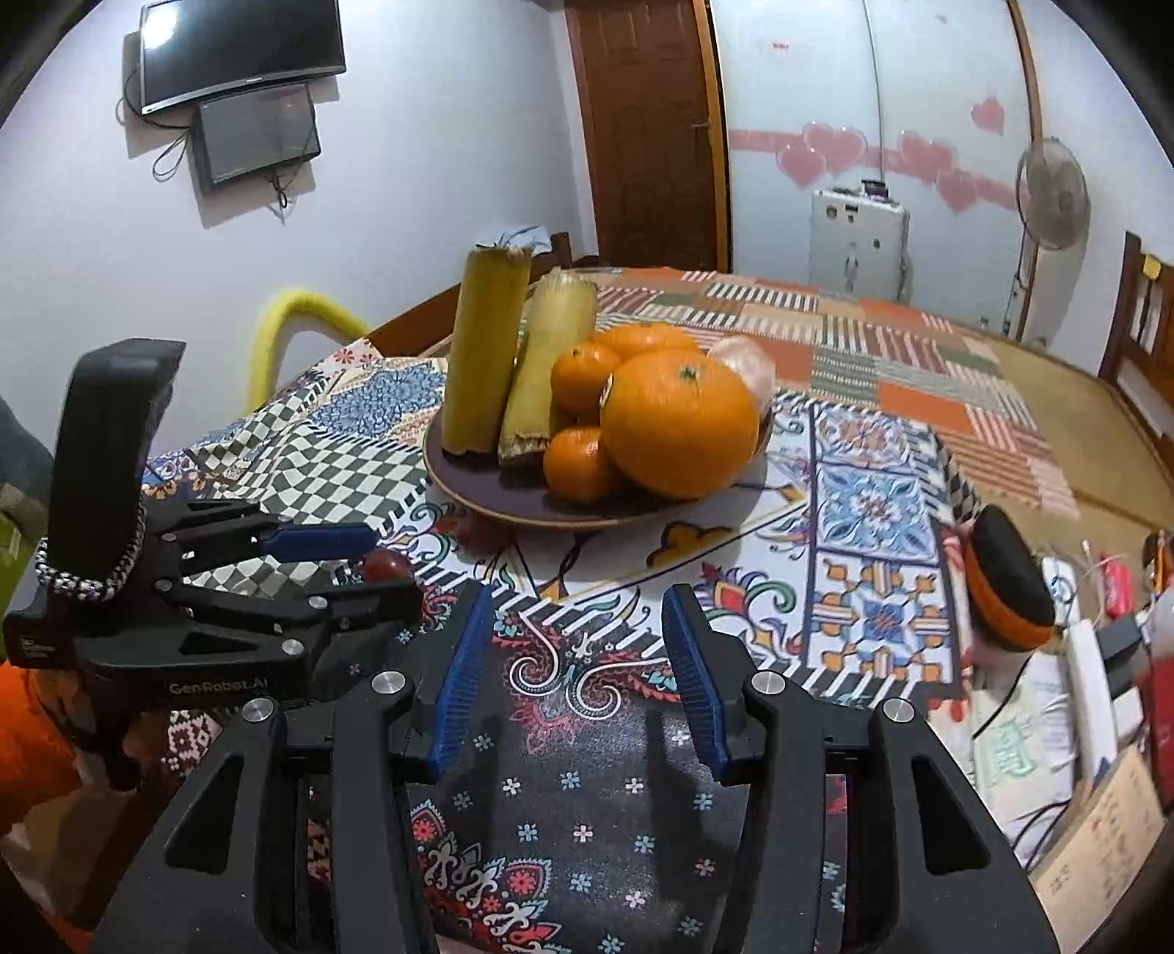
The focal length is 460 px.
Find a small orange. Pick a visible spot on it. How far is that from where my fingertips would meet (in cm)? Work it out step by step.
Where the fingertips would meet: pixel (577, 612), depth ≈ 12.9 cm
Small orange: pixel (580, 472), depth ≈ 19.1 cm
Ahead = object depth − fingertip depth = 19.1 − 12.9 = 6.2 cm
Right of the fingertips ≈ 0.2 cm
Down from the fingertips ≈ -4.3 cm
Total distance = √(ahead² + right² + down²) = √(6.2² + 0.2² + (-4.3)²) = 7.5 cm
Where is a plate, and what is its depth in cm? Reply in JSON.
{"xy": [511, 494], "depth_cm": 22.0}
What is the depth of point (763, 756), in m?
0.06
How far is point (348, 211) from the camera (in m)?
1.21
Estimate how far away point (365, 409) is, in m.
0.36
